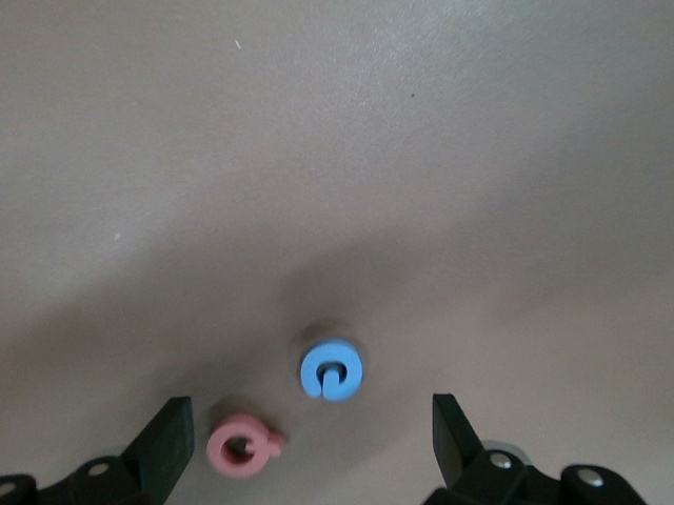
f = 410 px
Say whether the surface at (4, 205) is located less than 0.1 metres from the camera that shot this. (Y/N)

N

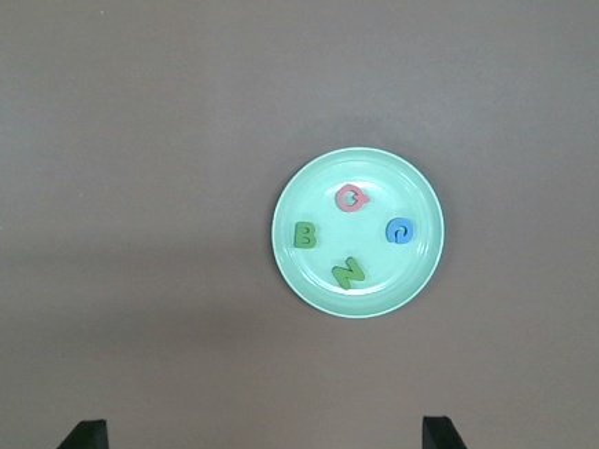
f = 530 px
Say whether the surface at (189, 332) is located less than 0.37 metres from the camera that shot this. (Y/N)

N

